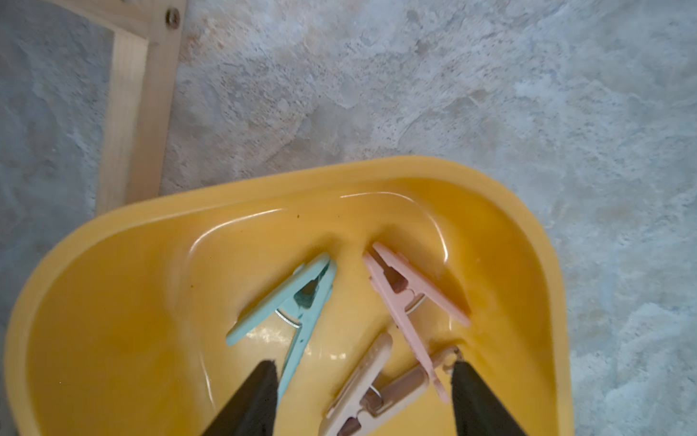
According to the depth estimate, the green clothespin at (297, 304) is 15.3 cm from the camera.
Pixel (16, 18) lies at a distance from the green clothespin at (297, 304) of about 16.4 cm.
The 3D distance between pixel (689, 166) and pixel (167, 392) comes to 28.6 cm.
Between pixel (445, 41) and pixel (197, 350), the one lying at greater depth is pixel (197, 350).
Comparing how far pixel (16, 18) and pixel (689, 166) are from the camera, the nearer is pixel (16, 18).
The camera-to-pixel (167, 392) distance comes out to 15.8 cm.
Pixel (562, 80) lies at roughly 15.1 cm from the camera.
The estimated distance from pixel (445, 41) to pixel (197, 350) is 18.6 cm.
